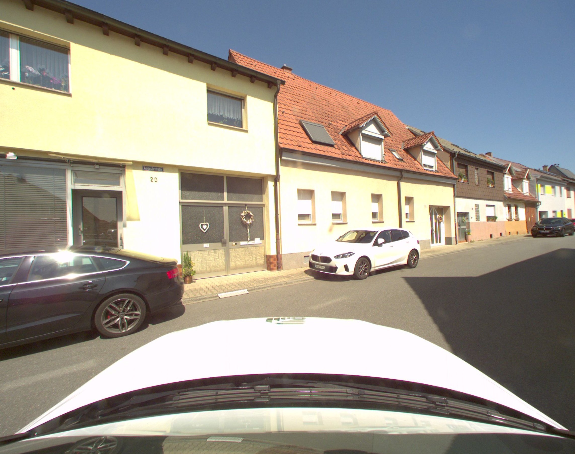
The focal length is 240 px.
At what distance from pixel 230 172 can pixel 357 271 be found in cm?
492

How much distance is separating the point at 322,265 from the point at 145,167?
18.4 feet

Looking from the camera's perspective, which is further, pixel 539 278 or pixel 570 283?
pixel 539 278

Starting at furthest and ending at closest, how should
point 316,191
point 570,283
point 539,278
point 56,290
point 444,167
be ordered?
1. point 444,167
2. point 316,191
3. point 539,278
4. point 570,283
5. point 56,290

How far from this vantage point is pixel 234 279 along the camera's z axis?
7601 millimetres

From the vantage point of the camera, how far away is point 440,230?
52.6ft

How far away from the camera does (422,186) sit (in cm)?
1391

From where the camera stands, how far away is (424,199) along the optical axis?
14.1m

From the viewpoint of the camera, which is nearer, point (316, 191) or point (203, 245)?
point (203, 245)

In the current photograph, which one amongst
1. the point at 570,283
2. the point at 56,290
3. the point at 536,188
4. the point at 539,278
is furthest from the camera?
the point at 536,188

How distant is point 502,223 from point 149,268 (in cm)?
2680

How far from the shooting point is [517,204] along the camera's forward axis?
2362 cm

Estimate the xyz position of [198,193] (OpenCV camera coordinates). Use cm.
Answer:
(-277, -101, 744)

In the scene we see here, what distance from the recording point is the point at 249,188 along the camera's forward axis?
8.93m

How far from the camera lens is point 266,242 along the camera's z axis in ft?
28.8

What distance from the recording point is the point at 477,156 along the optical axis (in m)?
18.2

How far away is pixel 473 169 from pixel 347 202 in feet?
43.7

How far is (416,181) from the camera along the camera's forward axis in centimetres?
1360

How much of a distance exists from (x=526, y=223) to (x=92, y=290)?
3393 cm

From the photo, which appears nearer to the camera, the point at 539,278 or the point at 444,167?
the point at 539,278

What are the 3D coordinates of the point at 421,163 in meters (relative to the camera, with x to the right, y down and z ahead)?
(7.59, -3.58, 14.05)

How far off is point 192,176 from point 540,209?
36.1 meters

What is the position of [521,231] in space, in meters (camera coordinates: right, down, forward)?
(22.11, 0.46, 23.73)
